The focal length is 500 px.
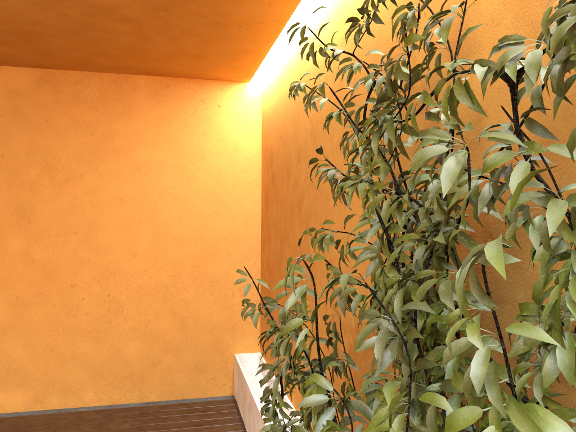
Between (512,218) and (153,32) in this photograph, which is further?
(153,32)

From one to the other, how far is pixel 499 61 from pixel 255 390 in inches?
151

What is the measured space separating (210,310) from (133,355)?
2.62 feet

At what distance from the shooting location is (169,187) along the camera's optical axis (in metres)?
4.62

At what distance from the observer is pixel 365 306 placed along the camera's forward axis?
4.60 ft

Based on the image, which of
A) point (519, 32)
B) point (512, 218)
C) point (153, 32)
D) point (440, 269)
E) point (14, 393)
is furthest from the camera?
point (14, 393)

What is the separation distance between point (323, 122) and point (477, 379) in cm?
234

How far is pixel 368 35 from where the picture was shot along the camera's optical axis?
7.28ft

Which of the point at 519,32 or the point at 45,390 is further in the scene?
the point at 45,390

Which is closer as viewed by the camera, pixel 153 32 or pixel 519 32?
pixel 519 32

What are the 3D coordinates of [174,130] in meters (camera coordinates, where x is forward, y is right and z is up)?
(4.62, -1.05, 0.79)

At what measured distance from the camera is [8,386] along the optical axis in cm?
434

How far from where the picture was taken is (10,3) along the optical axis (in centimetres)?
295

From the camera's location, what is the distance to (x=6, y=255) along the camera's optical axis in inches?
170

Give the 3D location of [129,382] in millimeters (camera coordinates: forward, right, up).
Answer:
(4567, -1450, -1522)

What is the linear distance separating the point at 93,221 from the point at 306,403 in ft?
12.4

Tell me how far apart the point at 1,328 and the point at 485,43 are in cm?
445

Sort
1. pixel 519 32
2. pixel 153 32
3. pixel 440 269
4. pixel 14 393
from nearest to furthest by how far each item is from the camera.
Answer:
pixel 440 269
pixel 519 32
pixel 153 32
pixel 14 393

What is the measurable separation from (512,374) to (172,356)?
4100mm

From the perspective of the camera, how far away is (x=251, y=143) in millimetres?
4786

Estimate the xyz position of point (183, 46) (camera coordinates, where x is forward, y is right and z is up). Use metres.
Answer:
(3.73, -0.78, 1.26)

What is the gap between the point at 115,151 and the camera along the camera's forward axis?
4504 millimetres

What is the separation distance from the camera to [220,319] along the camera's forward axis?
475 cm
